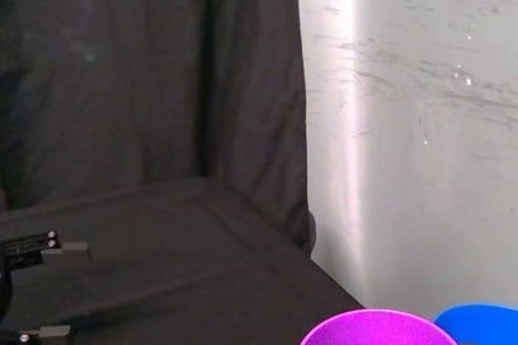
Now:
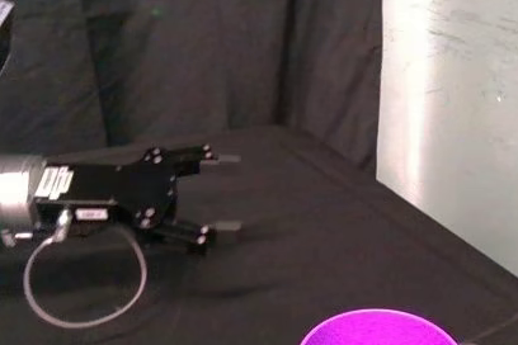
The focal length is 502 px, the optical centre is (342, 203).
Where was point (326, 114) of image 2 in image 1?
[252, 163]
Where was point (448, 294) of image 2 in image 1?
out of view
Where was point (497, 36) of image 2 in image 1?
[418, 78]
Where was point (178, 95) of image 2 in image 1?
[86, 152]
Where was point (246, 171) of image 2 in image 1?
[150, 234]
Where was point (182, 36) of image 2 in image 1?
[85, 91]
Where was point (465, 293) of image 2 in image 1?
out of view
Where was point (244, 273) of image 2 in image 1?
out of view
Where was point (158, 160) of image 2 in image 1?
out of view
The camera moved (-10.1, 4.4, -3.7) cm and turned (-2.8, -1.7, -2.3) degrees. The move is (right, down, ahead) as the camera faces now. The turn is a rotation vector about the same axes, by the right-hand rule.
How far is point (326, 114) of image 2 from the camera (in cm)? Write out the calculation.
Match in image 1: (252, 163)
Lens distortion: small
Corrected for the turn = (252, 163) rotated by (2.8, 1.7, 2.3) degrees = (269, 135)
Shift in x = 269 − 326 = -57 px
Pixels from centre = 269 − 342 = -73 px
Depth = (focal length × move right − pixels from centre × move ahead) / shift = (502 × (-10.1) − (-73) × (-3.7)) / (-57) = (-5070.2 − 270.1) / (-57) = -5340.3 / (-57) = 93.7 cm
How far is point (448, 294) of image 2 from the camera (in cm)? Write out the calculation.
Match in image 1: out of view, so can't triangulate
Depth by eye ≈ 47.6 cm
